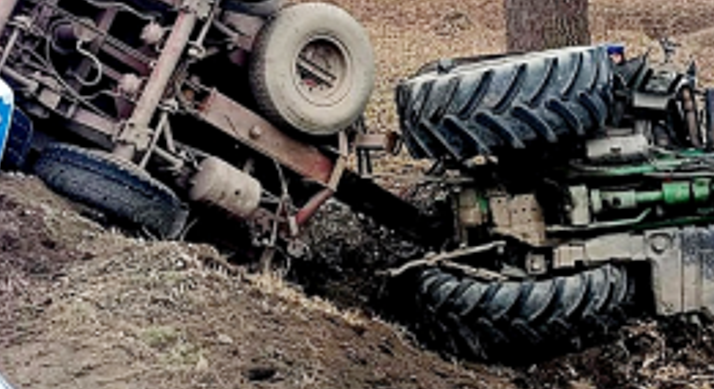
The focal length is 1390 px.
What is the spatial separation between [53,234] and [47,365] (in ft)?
5.19

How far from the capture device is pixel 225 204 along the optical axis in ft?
23.5

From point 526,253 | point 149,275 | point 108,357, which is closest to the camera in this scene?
point 108,357

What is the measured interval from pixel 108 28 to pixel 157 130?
0.67 m

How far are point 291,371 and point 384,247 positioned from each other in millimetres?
3710

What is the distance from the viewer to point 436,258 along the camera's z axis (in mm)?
6785

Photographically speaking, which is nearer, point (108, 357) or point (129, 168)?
point (108, 357)

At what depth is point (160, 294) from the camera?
5471 millimetres

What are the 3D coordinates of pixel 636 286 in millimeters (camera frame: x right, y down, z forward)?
(1352, 443, 6728)

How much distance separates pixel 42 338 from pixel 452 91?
2229 millimetres

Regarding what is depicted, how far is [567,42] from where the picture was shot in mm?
10076

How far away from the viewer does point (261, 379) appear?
482 cm

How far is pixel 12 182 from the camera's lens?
6.61 meters

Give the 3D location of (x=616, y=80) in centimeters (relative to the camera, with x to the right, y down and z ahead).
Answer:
(125, -54, 661)

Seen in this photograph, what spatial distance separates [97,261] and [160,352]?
1192mm

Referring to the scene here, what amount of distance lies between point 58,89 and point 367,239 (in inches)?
94.4

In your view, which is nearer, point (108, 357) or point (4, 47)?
point (108, 357)

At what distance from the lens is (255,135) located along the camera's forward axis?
747 cm

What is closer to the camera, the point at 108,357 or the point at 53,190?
the point at 108,357

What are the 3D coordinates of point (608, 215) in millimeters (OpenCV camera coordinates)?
(1211, 98, 6662)

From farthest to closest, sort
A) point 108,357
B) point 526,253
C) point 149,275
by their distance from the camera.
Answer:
point 526,253, point 149,275, point 108,357

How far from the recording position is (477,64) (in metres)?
6.89

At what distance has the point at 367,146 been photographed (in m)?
7.88
